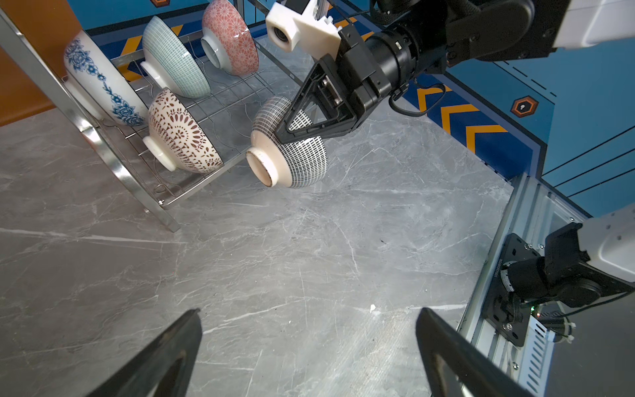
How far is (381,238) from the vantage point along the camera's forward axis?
397 millimetres

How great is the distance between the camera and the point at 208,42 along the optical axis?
366 millimetres

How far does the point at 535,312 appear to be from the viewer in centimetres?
39.8

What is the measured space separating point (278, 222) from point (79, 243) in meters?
0.264

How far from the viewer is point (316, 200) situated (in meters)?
0.404

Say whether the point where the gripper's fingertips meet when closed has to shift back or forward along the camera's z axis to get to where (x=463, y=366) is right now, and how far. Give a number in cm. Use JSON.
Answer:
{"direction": "back", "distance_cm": 2.4}

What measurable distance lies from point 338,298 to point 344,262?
0.053m

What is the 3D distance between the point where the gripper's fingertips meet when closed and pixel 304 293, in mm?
248

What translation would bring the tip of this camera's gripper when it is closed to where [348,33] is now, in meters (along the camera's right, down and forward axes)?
(0.032, -0.179, 0.094)

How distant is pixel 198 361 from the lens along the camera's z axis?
26.8cm

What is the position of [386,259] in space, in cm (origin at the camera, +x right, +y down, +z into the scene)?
(13.1, 10.4, 38.2)

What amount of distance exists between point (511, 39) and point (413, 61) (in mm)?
74

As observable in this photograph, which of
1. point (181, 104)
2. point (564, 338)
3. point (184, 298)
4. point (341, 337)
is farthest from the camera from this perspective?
point (564, 338)

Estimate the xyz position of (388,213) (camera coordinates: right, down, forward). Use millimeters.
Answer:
(148, 32, 426)

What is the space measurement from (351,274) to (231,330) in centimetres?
18.7

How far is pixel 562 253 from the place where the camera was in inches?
12.59

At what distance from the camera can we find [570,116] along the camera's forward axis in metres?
0.473

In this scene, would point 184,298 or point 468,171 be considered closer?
point 184,298

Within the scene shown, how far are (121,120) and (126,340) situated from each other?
0.856 ft

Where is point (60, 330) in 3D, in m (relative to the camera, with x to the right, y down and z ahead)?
(-0.286, 0.145, 0.253)

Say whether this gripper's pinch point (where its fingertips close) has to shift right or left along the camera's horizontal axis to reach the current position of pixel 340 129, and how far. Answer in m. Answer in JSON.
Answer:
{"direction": "right", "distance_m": 0.030}

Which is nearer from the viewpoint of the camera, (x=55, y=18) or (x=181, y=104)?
(x=181, y=104)

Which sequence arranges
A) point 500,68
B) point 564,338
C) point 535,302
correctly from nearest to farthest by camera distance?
point 535,302 → point 564,338 → point 500,68

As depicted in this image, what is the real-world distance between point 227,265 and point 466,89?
0.674 meters

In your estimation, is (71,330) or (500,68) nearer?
(71,330)

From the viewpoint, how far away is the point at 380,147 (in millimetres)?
503

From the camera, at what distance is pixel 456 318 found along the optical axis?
0.363 m
